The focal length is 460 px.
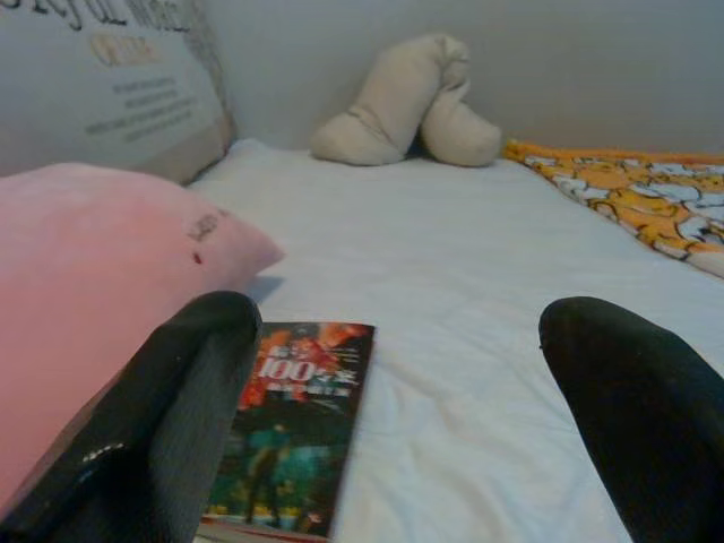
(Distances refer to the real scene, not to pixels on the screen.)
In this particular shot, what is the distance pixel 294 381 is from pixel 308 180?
2.084ft

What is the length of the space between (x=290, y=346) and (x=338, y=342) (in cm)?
4.3

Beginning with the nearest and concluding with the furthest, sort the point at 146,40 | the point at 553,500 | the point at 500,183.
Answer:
the point at 553,500 < the point at 146,40 < the point at 500,183

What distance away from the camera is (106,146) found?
1.948 ft

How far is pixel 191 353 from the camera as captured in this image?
0.070m

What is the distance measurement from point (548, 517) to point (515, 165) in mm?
1032

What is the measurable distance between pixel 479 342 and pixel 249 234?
0.805ft

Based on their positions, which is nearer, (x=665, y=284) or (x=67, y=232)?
(x=67, y=232)

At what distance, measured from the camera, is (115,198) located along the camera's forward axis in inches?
14.23

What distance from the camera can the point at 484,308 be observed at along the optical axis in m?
0.511

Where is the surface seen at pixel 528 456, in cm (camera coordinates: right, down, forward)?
(11.5, 12.8, 32.1)

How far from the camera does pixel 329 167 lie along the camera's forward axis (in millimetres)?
1036

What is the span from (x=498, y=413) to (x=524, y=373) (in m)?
0.063

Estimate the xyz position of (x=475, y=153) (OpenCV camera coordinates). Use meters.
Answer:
(0.268, -0.292, 1.114)

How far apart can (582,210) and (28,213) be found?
2.740 feet

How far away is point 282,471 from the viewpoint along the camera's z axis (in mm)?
292

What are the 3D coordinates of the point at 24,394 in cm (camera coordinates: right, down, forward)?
(-15.8, 5.6, 21.2)

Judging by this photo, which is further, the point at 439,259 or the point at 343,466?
the point at 439,259

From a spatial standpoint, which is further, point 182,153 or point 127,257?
point 182,153

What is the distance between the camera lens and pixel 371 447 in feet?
1.058

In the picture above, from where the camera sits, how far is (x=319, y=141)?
1.094m

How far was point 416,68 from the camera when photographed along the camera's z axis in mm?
1076

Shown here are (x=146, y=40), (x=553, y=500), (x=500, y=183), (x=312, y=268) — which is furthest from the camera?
(x=500, y=183)
